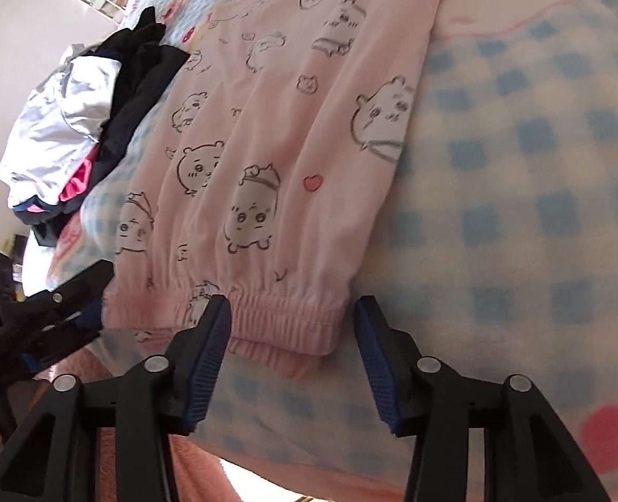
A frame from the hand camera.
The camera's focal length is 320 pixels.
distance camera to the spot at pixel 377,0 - 0.142 metres.
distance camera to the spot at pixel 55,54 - 1.497 metres.
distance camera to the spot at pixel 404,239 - 0.121 metres.
